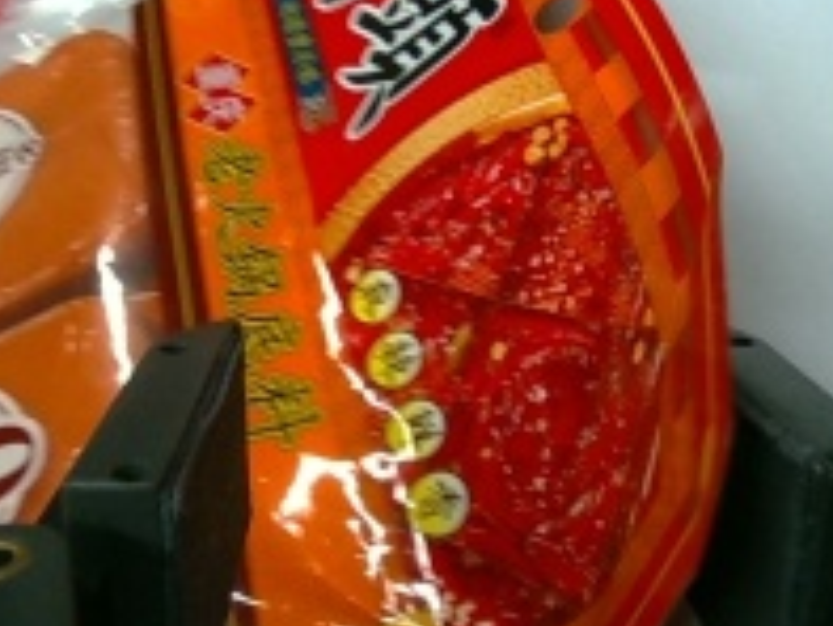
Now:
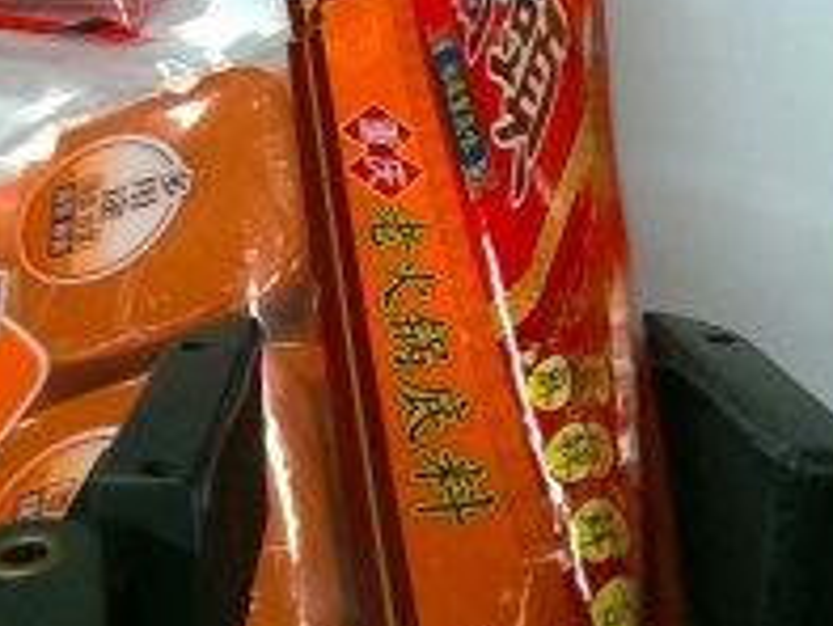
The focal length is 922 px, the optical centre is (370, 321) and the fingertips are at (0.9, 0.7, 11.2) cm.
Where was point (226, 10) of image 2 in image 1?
out of view
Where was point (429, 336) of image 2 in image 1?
[262, 267]
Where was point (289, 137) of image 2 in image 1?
[132, 93]
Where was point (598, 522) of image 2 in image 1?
[417, 423]
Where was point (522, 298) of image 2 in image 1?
[350, 219]
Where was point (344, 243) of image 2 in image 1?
[182, 187]
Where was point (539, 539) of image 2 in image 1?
[358, 443]
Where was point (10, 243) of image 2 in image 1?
out of view
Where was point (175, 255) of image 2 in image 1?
[27, 220]
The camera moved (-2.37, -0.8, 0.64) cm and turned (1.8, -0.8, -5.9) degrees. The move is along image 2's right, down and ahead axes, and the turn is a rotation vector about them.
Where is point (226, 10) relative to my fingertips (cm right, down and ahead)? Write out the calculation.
Match in image 1: out of view, so can't triangulate
Depth ~ 22.1 cm
Right of the camera = (x - centre x) * depth / focal length = (226 - 370) * 22.1 / 922 = -3.5 cm
Down from the camera = (y - centre y) * depth / focal length = (10 - 321) * 22.1 / 922 = -7.5 cm
From the fingertips = (right, down, depth) - fingertips = (-3.5, -7.5, 22.1) - (0.9, 0.7, 11.2) = (-4.4, -8.2, 10.9) cm
Between the fingers? no
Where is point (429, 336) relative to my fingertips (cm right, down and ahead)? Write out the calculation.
Match in image 1: (262, 267)
Lens distortion: small
Corrected for the turn = (262, 267) rotated by (-1.8, 0.8, 5.9) degrees = (280, 286)
Disparity in x = 280 - 429 = -149 px
Pixels from centre = 280 - 370 = -90 px
Depth = (focal length * move right - pixels from centre * move ahead) / disparity = (922 * (-2.37) - (-90) * 0.64) / (-149) = (-2185.14 - (-57.6)) / (-149) = -2127.54 / (-149) = 14.3 cm
Right of the camera = (x - centre x) * depth / focal length = (429 - 370) * 14.3 / 922 = 0.9 cm
Down from the camera = (y - centre y) * depth / focal length = (336 - 321) * 14.3 / 922 = 0.2 cm
From the fingertips = (right, down, depth) - fingertips = (0.9, 0.2, 14.3) - (0.9, 0.7, 11.2) = (0.0, -0.5, 3.1) cm
Between the fingers? no
